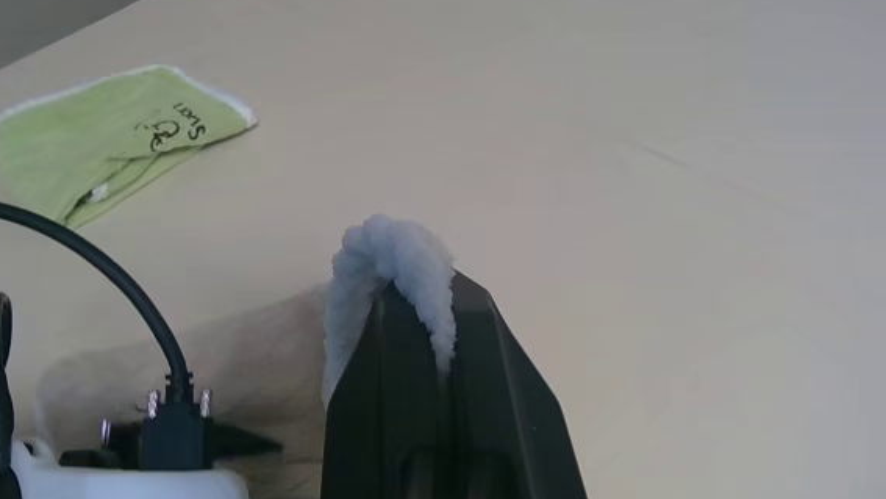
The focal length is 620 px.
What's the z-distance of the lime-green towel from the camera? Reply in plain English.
Approximately 0.452 meters.
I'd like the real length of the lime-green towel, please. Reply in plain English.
Estimated 0.163 meters.
